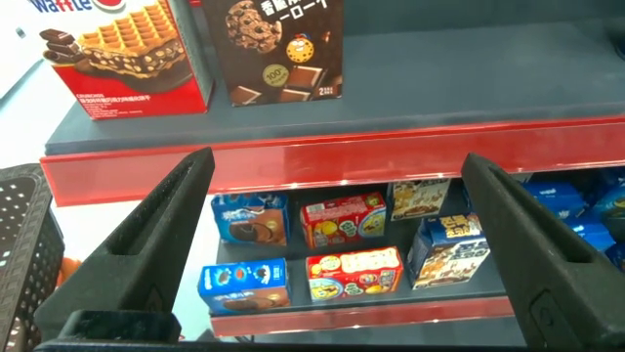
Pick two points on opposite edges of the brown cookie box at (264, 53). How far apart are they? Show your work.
True size ≈ 8.6 cm
Opposite edges: (216, 53), (342, 53)
Size in pixels = 342 - 216 = 126 px
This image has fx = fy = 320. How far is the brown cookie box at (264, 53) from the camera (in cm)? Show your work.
Distance = focal length · true size / size in pixels = 320 · 8.6 / 126 = 21.8 cm
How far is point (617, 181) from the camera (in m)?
0.504
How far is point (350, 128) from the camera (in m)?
0.232
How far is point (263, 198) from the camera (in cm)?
55.8
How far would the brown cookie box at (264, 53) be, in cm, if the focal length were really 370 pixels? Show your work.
Distance = focal length · true size / size in pixels = 370 · 8.6 / 126 = 25.3 cm
